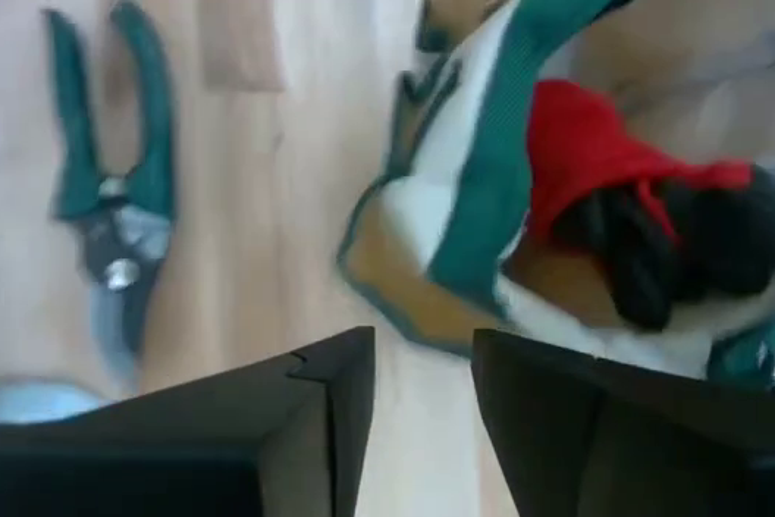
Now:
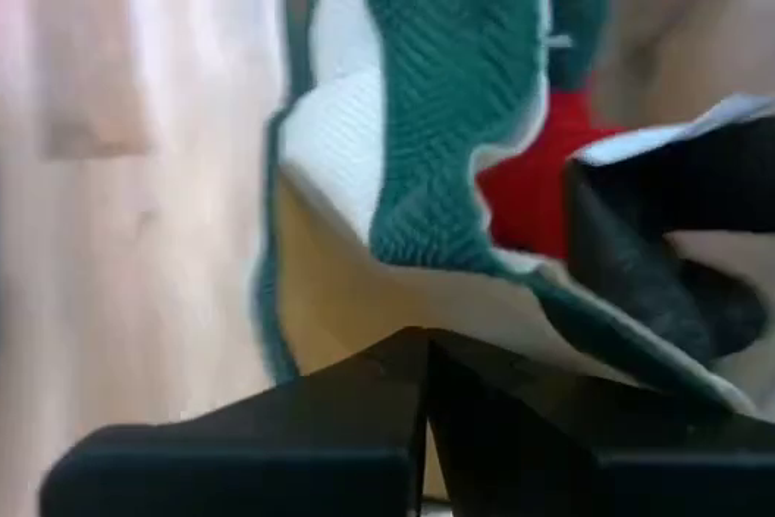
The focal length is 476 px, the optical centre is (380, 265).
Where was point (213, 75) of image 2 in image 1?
[329, 37]
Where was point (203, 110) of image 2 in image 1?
[321, 63]
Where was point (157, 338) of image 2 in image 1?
[283, 227]
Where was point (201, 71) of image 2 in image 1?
[321, 32]
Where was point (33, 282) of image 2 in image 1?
[197, 178]
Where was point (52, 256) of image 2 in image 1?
[210, 160]
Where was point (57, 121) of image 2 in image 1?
[216, 59]
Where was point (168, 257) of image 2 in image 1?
[292, 170]
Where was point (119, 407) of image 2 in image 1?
[255, 272]
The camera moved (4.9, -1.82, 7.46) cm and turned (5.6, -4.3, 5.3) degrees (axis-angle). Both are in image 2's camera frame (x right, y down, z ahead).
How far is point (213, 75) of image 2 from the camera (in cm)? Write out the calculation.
In image 1: (329, 37)
Lens distortion: small
Without the rotation = (329, 37) rotated by (-5.6, 4.3, -5.3) degrees = (348, 97)
Parallax in x = 348 - 213 = 135 px
Pixels from centre = 348 - 380 = -32 px
Depth = (focal length * move right - pixels from centre * move ahead) / parallax = (476 * 4.9 - (-32) * 7.46) / 135 = (2332.4 - (-238.72)) / 135 = 2571.12 / 135 = 19.0 cm
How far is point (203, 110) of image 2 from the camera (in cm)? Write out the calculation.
In image 1: (321, 63)
Lens distortion: small
Without the rotation = (321, 63) rotated by (-5.6, 4.3, -5.3) degrees = (343, 121)
Parallax in x = 343 - 203 = 140 px
Pixels from centre = 343 - 380 = -37 px
Depth = (focal length * move right - pixels from centre * move ahead) / parallax = (476 * 4.9 - (-37) * 7.46) / 140 = (2332.4 - (-276.02)) / 140 = 2608.42 / 140 = 18.6 cm
